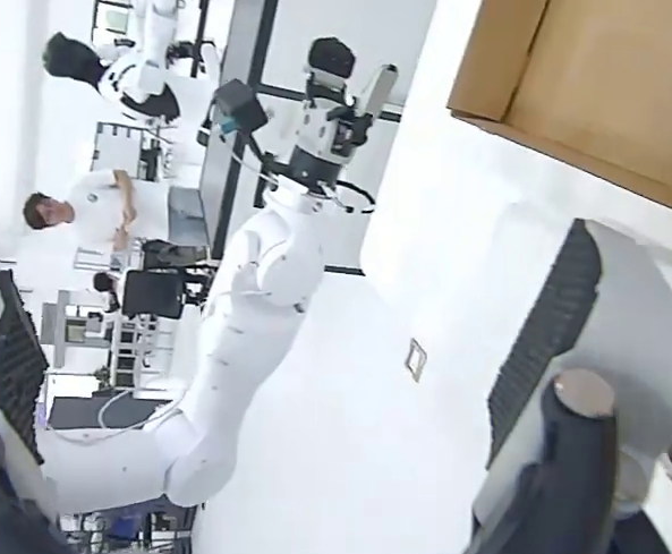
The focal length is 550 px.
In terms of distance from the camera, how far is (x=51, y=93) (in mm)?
5491

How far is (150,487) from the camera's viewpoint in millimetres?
681

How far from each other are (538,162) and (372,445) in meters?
2.101

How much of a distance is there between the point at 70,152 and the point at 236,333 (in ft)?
19.914

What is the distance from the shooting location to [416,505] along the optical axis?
2.075 metres

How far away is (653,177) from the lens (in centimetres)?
42.2

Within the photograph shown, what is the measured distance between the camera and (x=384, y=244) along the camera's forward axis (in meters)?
0.852

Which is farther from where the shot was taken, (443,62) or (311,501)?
(311,501)

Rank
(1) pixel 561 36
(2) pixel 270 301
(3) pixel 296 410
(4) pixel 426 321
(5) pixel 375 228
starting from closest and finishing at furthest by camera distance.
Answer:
(1) pixel 561 36 → (2) pixel 270 301 → (4) pixel 426 321 → (5) pixel 375 228 → (3) pixel 296 410

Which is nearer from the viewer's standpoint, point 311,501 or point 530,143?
point 530,143

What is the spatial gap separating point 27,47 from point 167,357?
360.5 cm

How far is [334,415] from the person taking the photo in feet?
9.374

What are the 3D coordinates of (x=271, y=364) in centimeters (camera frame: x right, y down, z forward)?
(-8.9, 11.4, 68.7)

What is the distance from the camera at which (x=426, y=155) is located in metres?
0.761

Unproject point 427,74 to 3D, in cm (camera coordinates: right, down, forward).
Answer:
(12.6, -29.1, 78.2)

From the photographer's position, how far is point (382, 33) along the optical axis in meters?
1.005

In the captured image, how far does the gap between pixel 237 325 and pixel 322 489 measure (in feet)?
8.062

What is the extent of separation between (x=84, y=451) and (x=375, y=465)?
1933 millimetres

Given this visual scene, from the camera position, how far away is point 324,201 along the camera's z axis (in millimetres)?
585

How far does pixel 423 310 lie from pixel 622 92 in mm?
363

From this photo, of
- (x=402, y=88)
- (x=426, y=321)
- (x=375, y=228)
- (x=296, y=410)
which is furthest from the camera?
(x=296, y=410)

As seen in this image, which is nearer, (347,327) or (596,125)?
(596,125)

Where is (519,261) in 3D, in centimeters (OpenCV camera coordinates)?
(18.2, -1.3, 56.6)
